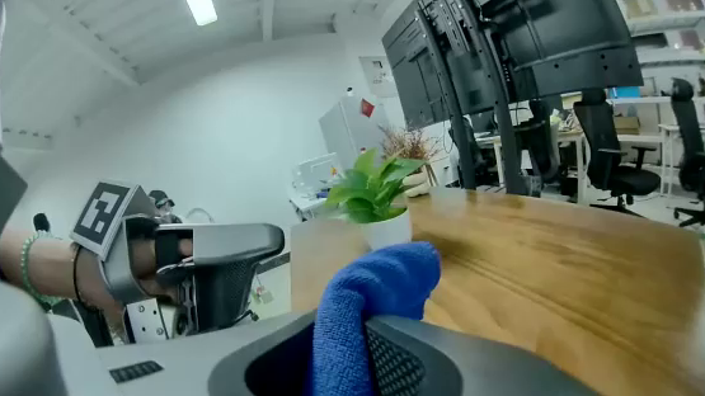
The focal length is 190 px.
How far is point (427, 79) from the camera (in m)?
0.837
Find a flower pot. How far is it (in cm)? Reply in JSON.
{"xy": [394, 230], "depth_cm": 32.2}
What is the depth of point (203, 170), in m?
1.806
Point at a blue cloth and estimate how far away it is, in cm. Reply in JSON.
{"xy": [391, 279], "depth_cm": 10.5}
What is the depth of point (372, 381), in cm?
7.2
